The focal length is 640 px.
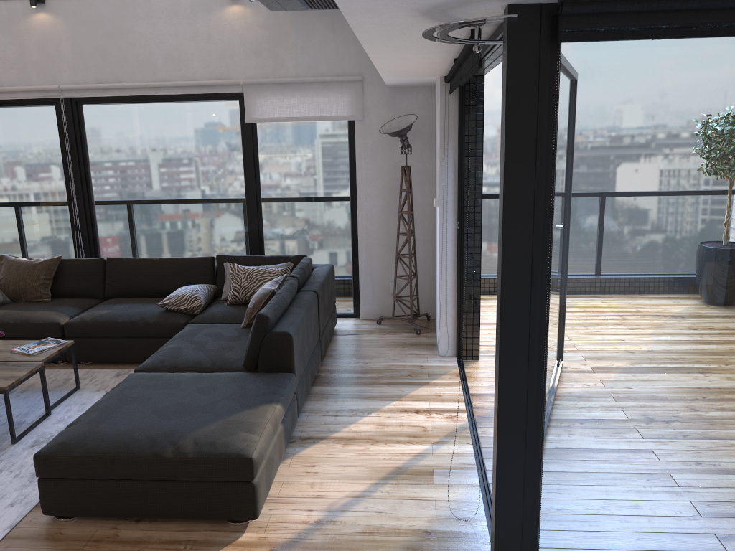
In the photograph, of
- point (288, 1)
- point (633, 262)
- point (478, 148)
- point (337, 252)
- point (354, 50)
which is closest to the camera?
point (633, 262)

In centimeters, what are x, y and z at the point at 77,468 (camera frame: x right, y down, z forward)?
(-127, 80, 279)

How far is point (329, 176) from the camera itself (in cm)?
570

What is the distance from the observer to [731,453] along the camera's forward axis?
2.22 m

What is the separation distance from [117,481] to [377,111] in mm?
3739

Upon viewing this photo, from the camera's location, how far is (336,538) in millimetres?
2727

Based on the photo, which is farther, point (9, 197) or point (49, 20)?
point (9, 197)

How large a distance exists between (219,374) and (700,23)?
2857mm

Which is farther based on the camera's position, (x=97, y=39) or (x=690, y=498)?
(x=97, y=39)

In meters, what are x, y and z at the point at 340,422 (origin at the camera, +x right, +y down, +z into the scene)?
(-0.16, 0.82, 3.82)

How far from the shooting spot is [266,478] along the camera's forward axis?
296cm

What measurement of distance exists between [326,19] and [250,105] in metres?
0.96

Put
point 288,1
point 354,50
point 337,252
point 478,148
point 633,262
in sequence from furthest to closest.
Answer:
point 337,252 > point 354,50 > point 478,148 > point 288,1 > point 633,262

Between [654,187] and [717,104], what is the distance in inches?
11.9

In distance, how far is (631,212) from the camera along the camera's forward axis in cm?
205

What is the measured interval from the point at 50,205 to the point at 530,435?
5289 mm

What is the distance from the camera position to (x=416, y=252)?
5722mm

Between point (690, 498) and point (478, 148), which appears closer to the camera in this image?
point (690, 498)

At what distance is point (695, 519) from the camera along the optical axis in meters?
2.29

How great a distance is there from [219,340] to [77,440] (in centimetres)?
139

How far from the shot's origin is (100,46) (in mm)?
5494

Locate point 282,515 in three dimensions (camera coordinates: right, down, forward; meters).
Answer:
(-0.39, 1.05, 2.90)

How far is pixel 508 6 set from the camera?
1900 mm
